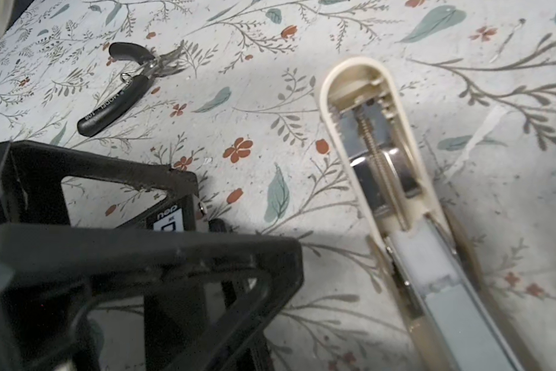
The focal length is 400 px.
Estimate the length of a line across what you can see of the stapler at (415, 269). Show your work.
Physical size ≈ 2.7 cm
Opposite edges: (386, 285), (468, 242)
Apparent size = √((468 - 386)² + (285 - 242)²) = 93 px
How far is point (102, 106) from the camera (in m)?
0.288
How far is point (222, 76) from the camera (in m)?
0.268
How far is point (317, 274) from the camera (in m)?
0.160
